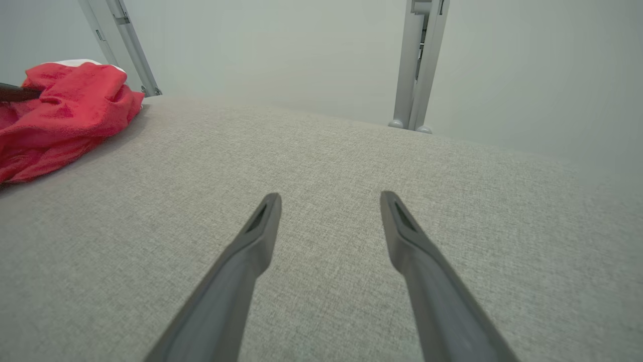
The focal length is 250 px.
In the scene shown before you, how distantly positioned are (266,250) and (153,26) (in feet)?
3.677

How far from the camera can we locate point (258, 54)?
71.8cm

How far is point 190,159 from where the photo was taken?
0.869ft

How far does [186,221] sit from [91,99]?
8.84 inches

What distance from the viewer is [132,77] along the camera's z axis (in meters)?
0.968

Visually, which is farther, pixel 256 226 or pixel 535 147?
pixel 535 147

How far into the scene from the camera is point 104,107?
0.282 meters

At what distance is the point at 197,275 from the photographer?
0.507 feet

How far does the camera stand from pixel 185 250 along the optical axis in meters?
0.170

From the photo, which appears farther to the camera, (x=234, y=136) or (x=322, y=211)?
(x=234, y=136)

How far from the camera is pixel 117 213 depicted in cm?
20.4

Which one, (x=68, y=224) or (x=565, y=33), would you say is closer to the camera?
(x=68, y=224)

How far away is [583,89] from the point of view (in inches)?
16.64

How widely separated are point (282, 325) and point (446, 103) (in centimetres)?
56.8

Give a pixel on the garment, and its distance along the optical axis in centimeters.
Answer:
[66,110], 26.1 centimeters

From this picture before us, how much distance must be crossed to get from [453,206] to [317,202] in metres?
0.106

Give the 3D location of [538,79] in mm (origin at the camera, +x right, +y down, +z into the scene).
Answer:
(403, -187, 447)

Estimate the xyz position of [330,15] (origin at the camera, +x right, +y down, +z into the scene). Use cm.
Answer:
(2.1, -37.9, 56.7)
